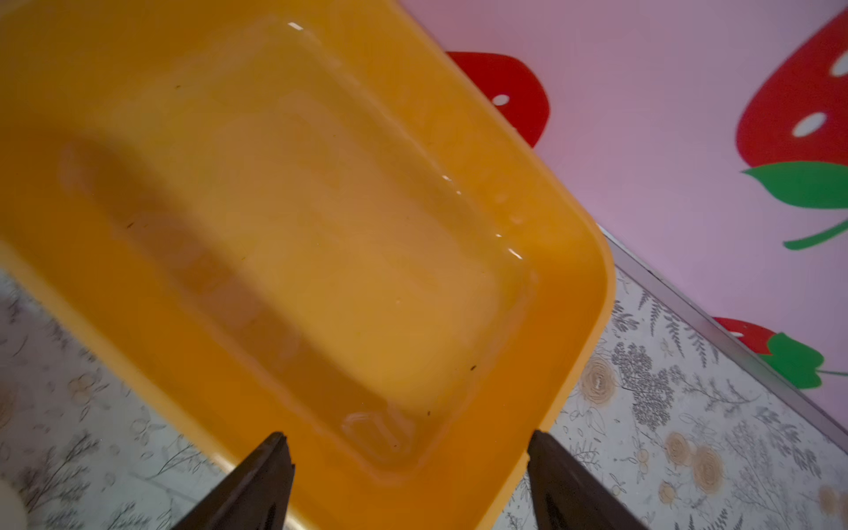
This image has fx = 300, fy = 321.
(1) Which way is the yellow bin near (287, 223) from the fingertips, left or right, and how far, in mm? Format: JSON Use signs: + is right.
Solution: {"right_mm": -96}
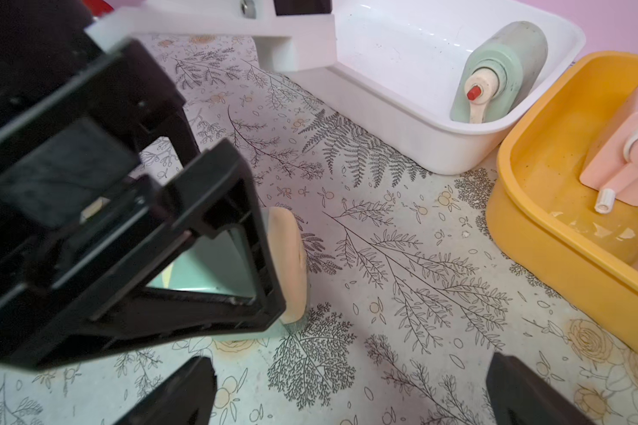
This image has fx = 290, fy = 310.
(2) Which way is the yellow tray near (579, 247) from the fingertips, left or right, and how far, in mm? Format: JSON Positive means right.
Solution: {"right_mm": 130}
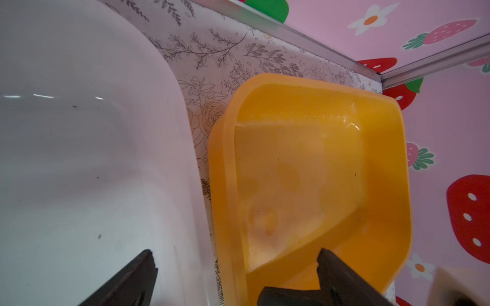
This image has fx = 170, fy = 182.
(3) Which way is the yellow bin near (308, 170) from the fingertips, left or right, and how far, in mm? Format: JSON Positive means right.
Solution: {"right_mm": 101}
